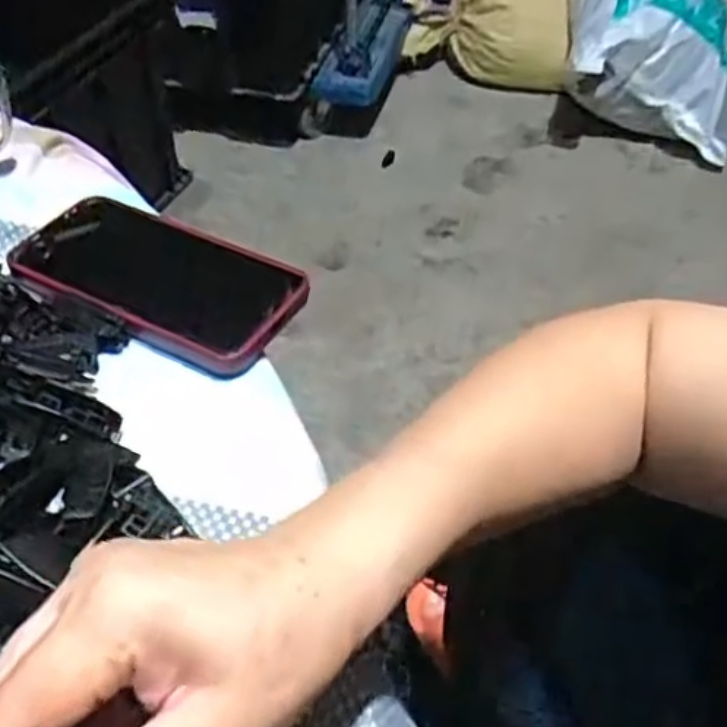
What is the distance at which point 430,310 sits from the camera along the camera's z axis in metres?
1.64

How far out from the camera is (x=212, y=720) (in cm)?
21.3

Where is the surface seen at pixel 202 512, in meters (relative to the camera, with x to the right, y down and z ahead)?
(-0.069, 0.064, 0.360)

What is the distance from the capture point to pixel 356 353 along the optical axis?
5.006 ft

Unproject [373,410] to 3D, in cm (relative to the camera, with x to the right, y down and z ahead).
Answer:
(1.6, 7.9, 145.6)

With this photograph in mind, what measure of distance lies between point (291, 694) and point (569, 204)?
5.401 ft

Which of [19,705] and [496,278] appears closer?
[19,705]

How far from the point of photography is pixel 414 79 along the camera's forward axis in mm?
2205

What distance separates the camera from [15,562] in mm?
309

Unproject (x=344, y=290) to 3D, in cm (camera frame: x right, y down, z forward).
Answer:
(-3.8, -14.2, 163.5)

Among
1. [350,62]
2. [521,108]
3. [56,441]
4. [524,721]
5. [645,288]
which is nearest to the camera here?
[56,441]

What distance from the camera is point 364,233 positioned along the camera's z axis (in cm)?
203.3

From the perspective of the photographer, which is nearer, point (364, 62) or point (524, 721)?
point (524, 721)

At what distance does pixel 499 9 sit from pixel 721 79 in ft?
1.77

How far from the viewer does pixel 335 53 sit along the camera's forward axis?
6.508ft

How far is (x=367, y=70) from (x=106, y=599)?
1.94 m

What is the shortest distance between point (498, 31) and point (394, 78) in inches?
11.19

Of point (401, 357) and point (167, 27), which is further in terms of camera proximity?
point (167, 27)

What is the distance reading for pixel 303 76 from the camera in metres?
1.97

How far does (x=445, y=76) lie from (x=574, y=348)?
2.01m

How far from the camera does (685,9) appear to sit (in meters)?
1.85

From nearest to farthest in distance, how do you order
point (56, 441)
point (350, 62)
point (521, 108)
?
point (56, 441) → point (350, 62) → point (521, 108)

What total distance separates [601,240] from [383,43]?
2.664 feet
